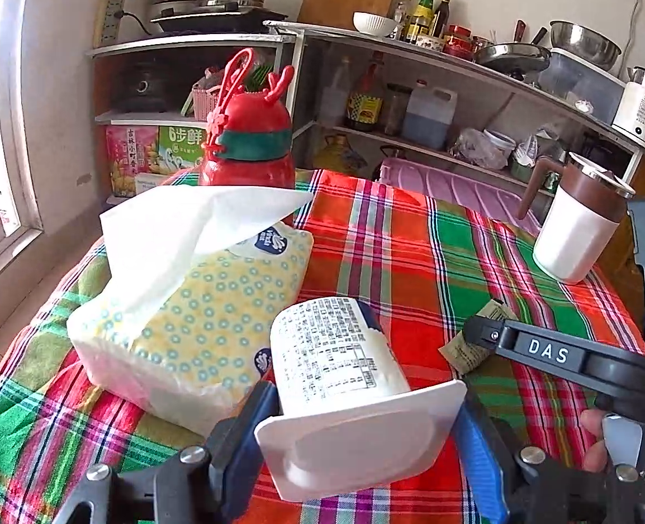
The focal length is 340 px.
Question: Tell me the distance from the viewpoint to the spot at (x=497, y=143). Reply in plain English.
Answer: 99.7 cm, roughly.

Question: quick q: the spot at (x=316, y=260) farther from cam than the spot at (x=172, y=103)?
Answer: no

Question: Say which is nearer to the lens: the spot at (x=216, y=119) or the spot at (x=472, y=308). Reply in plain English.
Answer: The spot at (x=216, y=119) is the nearer one.

